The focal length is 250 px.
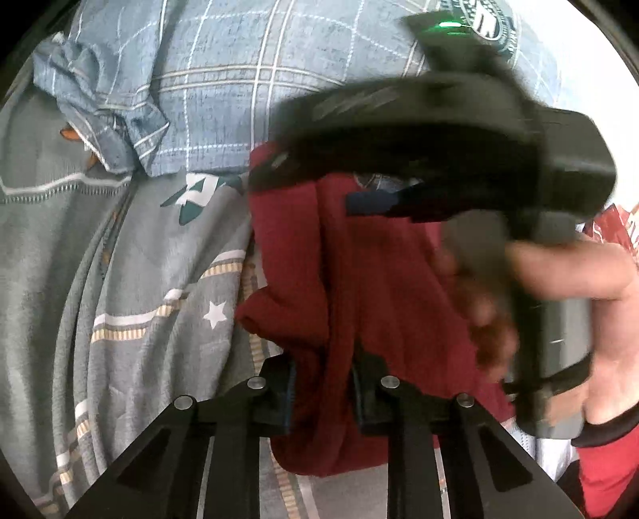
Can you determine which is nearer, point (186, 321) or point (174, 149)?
point (186, 321)

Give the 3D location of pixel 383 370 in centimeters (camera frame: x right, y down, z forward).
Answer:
(2.4, 3.9, 9.0)

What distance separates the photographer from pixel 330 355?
0.317 feet

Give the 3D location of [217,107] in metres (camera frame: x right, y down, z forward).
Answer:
(-0.103, -0.159, 0.199)

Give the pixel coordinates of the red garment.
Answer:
(360, 280)

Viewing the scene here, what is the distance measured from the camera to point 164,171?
0.724ft

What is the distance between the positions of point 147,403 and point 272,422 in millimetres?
86

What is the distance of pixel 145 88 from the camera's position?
0.146 m

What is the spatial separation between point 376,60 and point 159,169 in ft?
0.849

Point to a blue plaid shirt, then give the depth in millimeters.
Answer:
(240, 80), 185 millimeters

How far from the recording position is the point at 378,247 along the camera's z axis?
165 millimetres

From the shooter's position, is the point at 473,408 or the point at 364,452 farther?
the point at 364,452

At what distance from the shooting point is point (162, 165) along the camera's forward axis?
0.711 feet

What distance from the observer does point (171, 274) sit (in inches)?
5.72

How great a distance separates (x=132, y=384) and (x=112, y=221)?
0.473ft

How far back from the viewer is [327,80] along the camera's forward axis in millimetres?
201

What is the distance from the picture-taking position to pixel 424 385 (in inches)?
5.11

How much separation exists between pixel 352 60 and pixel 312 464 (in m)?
0.319

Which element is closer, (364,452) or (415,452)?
(415,452)

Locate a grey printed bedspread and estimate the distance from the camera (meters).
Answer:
[140,260], 0.153 meters
